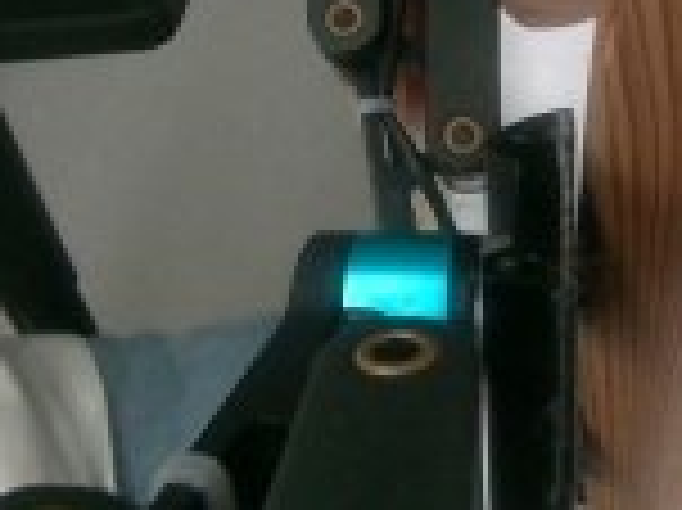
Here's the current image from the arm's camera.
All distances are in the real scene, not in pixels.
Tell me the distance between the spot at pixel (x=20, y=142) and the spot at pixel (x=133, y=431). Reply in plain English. As the crow flies, the spot at pixel (x=20, y=142) to the spot at pixel (x=133, y=431) is 38.8in.
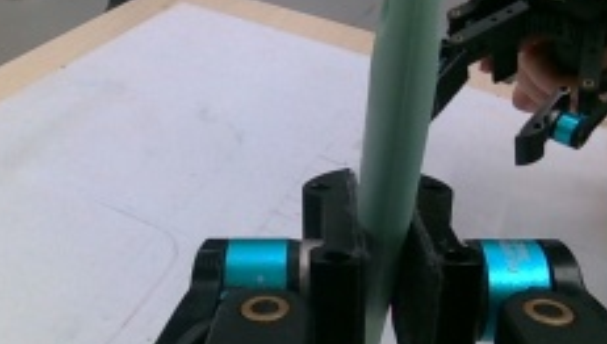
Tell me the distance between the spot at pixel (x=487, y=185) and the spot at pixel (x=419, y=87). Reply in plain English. As the crow flies, the spot at pixel (x=487, y=185) to the spot at pixel (x=419, y=87) is 16.0in.
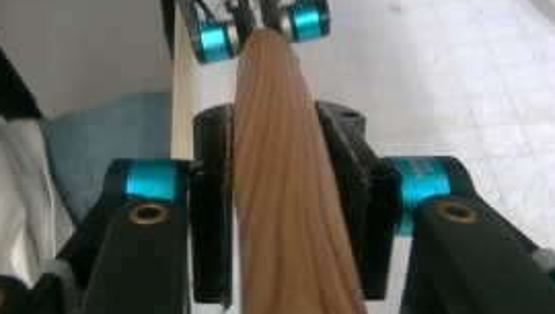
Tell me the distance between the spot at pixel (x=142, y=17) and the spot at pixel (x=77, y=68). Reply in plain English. As the crow flies, the spot at pixel (x=142, y=17) to the spot at pixel (x=77, y=68) is 9.0in.
